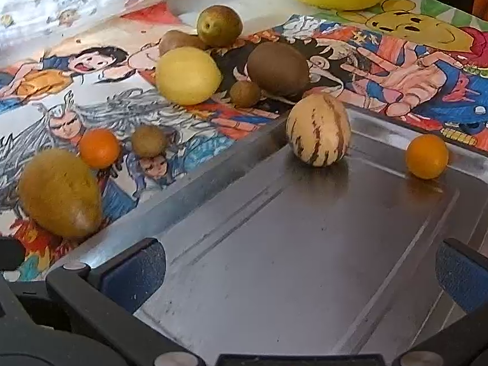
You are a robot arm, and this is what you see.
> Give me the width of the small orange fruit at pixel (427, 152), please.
3.2 centimeters
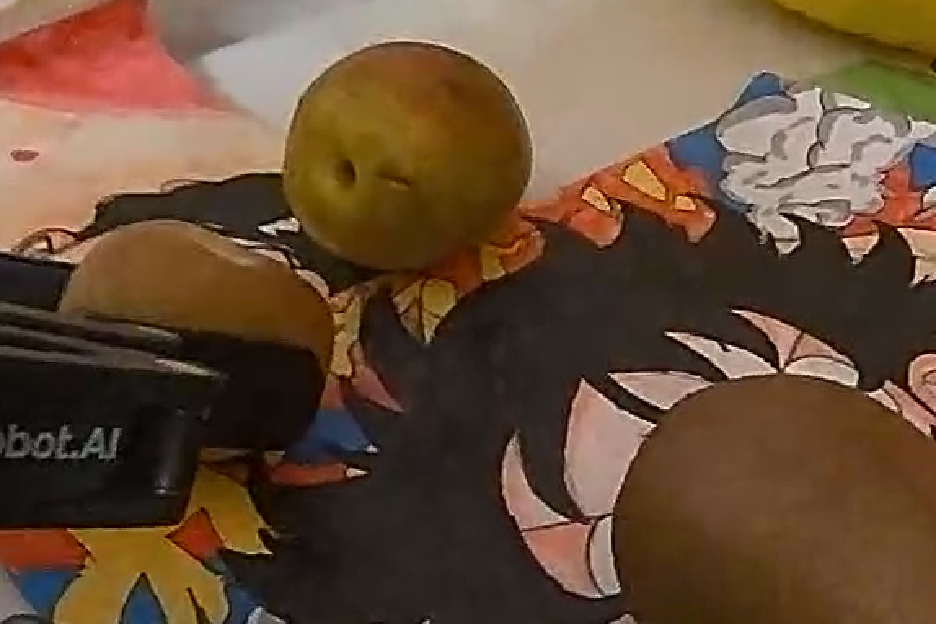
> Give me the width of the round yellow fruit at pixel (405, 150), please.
5.3 centimeters
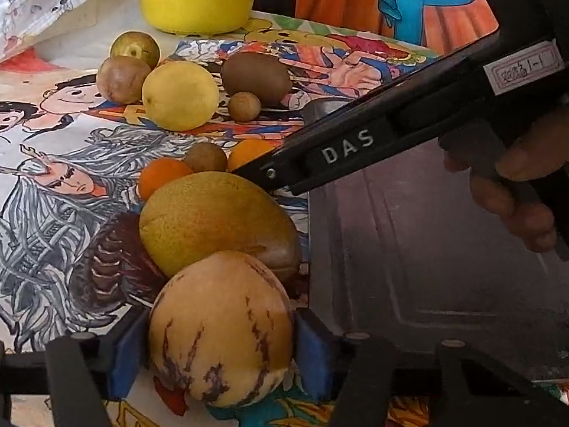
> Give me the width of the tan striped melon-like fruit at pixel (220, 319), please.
4.3 centimeters
